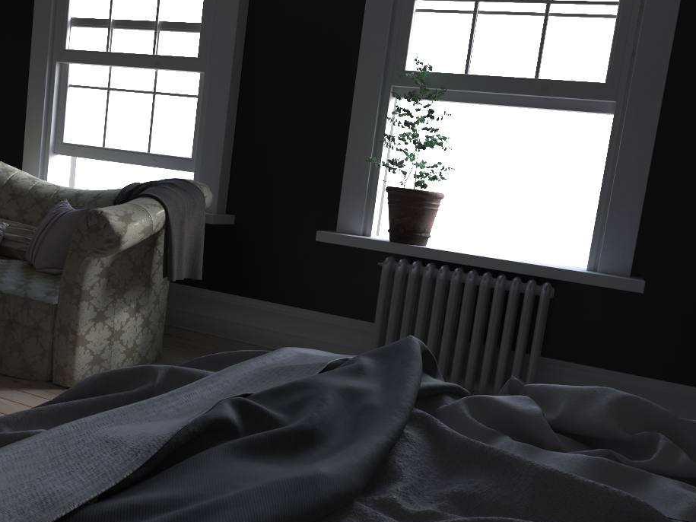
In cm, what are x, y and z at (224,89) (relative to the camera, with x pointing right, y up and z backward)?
(-87, 121, -477)

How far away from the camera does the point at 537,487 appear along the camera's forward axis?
1163 mm

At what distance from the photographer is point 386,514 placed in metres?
1.11

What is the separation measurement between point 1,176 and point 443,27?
3286mm

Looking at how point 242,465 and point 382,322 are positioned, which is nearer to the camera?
point 242,465

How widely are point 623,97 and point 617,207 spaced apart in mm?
632

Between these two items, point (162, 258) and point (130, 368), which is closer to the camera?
point (130, 368)

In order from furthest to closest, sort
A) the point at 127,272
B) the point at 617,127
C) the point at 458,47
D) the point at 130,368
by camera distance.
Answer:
the point at 458,47 → the point at 617,127 → the point at 127,272 → the point at 130,368

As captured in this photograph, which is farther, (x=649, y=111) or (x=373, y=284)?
(x=373, y=284)

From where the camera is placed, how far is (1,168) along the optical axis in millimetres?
4951

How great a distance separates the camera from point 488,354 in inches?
156

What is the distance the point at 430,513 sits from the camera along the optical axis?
112cm

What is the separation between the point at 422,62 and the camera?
13.5 ft

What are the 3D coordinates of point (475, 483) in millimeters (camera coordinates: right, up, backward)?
(230, -404, -1219)

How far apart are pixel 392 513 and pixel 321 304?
364cm

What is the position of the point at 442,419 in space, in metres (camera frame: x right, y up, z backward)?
(0.22, -0.37, -1.58)

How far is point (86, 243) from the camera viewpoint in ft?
11.0

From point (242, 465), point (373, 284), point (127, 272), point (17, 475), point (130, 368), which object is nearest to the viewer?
point (17, 475)

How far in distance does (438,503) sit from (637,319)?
10.7 feet

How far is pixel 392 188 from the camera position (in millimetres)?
4201

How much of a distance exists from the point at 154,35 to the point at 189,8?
35cm

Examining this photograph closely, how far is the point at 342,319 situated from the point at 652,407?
3.29 m

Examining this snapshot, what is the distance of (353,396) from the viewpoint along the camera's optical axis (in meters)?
1.45
